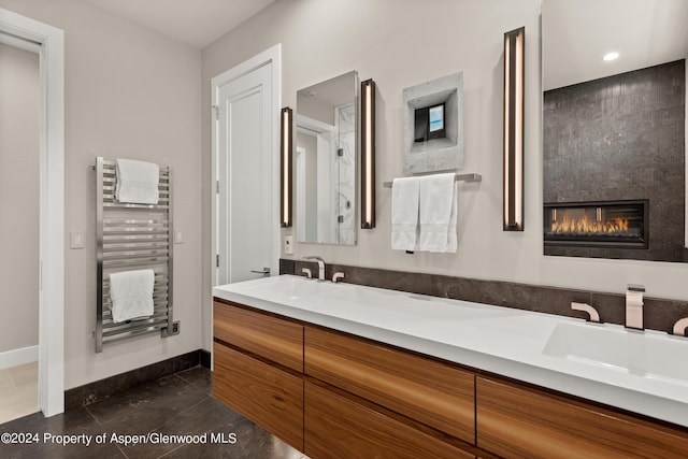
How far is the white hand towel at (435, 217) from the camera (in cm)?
153.5
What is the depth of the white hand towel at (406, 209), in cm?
162.9
